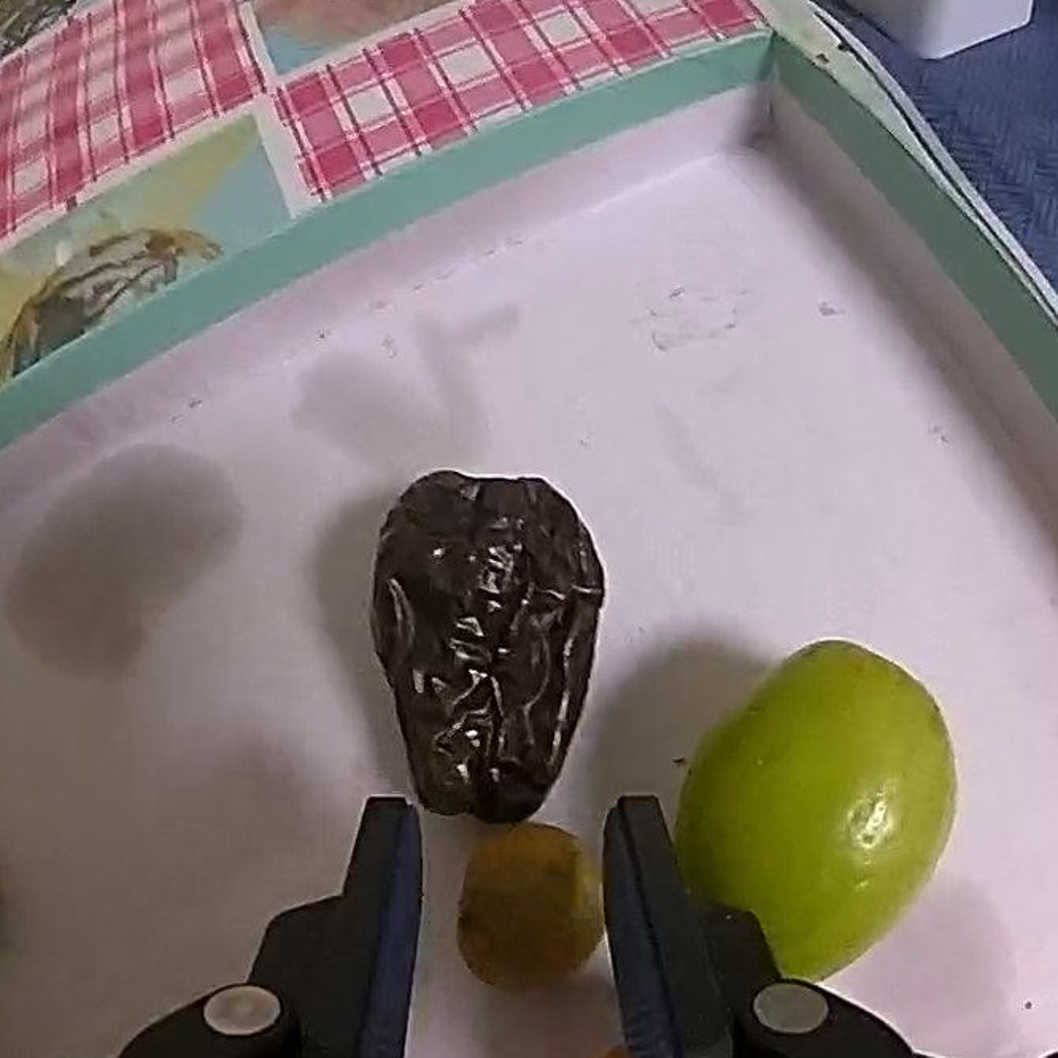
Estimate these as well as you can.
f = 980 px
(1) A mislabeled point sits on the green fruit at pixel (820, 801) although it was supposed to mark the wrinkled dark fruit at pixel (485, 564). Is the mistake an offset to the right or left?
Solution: Right.
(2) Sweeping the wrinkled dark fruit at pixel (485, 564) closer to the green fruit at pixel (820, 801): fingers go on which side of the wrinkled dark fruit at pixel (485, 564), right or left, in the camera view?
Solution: Left.
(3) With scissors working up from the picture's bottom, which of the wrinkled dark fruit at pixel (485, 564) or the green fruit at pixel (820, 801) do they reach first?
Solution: The green fruit.
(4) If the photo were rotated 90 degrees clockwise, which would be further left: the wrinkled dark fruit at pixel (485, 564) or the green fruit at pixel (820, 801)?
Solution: The green fruit.
